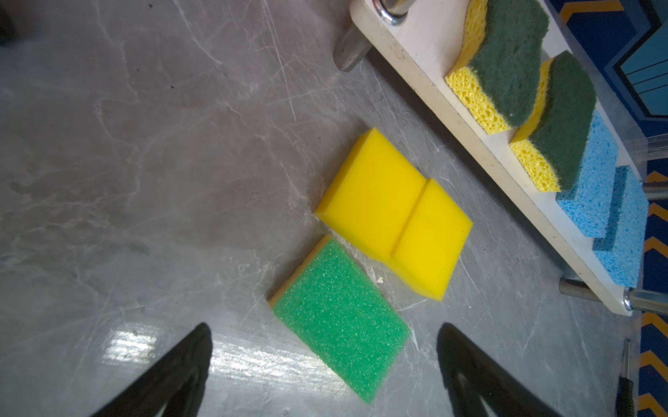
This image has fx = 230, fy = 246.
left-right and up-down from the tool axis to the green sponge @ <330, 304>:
1 cm to the right / 6 cm down
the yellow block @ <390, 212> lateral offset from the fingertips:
6 cm to the right
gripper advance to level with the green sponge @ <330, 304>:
7 cm
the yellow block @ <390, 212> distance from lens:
20 cm
